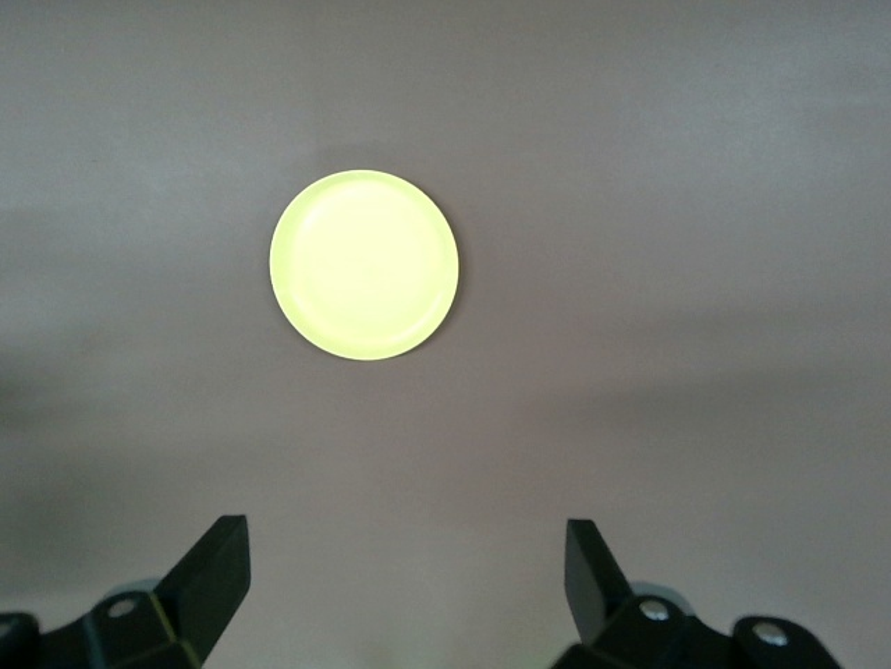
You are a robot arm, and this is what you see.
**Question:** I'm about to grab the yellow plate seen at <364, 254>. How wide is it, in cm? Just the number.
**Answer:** 18.2

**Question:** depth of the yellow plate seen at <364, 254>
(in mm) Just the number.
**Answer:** 532

